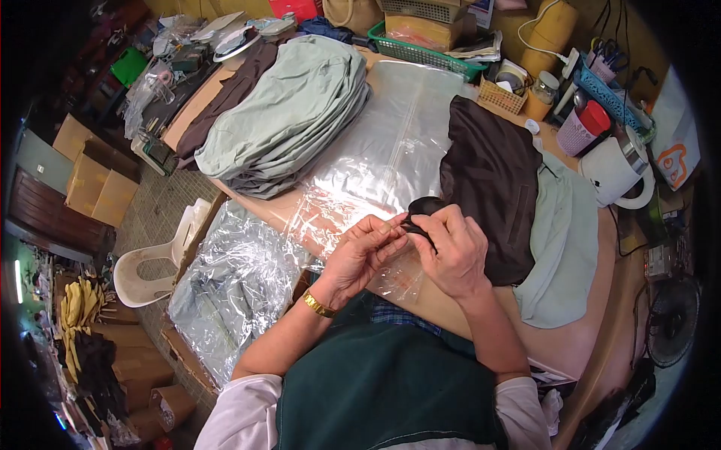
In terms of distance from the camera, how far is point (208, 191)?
1433 millimetres

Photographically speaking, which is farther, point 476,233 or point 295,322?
point 295,322

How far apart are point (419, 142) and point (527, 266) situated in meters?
0.316

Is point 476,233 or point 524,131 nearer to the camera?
point 476,233

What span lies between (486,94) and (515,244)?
383mm

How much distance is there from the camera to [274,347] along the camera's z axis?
0.277 m

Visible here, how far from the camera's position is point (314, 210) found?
416mm

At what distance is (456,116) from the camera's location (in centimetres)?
42.6

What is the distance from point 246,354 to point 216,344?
0.396 metres

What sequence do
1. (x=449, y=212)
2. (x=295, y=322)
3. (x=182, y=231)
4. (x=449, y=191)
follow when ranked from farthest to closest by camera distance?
(x=182, y=231)
(x=449, y=191)
(x=295, y=322)
(x=449, y=212)

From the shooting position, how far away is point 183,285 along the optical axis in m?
0.520

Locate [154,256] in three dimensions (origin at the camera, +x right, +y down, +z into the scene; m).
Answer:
(-0.944, 0.130, 0.755)

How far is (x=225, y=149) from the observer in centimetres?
39.7

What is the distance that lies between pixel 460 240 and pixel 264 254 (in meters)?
0.461

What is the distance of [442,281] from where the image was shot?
26.4 centimetres

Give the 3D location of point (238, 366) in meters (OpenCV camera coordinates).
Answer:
(-0.185, 0.215, 0.278)

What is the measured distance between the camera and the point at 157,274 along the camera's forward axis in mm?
1383

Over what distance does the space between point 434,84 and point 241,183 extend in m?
0.507

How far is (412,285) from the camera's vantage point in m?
0.364

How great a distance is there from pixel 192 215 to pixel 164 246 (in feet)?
0.700

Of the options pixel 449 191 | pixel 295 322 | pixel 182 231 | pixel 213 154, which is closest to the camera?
pixel 295 322

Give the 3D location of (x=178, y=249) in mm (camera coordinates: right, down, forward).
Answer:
(-871, 103, 876)

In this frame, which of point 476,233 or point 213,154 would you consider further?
point 213,154
